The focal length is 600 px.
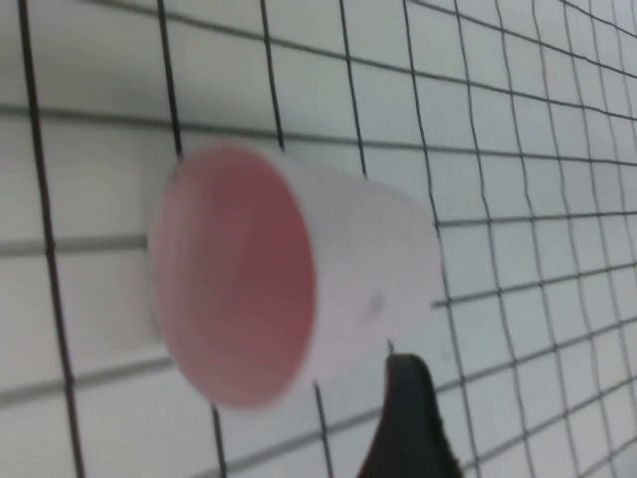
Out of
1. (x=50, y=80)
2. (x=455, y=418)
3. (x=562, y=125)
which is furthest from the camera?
(x=562, y=125)

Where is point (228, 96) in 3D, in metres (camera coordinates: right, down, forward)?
(-0.041, -0.074, 0.287)

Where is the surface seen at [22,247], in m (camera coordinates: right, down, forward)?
(-0.106, -0.002, 0.220)

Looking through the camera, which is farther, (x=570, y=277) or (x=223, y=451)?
(x=570, y=277)

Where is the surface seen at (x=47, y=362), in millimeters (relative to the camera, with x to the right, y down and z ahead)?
(-96, 40, 219)

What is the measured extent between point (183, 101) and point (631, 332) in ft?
1.534

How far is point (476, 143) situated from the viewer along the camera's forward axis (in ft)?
1.382

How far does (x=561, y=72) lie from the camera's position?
1.717ft

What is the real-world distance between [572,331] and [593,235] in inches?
3.88

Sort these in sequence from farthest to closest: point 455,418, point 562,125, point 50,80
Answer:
point 562,125, point 455,418, point 50,80

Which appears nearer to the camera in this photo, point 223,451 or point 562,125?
point 223,451

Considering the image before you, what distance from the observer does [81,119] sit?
23.8 centimetres

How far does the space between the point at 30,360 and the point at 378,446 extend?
6.86 inches

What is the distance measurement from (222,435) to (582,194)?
0.398m

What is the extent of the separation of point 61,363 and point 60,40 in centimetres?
12.4

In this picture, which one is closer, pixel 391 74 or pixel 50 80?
pixel 50 80

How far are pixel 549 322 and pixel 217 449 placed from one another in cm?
29.5

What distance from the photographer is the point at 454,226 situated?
393mm

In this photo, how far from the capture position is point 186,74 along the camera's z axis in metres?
0.273

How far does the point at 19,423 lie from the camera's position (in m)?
0.211

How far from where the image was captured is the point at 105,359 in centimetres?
23.2

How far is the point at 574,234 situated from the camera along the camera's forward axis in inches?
19.84

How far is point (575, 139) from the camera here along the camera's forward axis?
20.78 inches
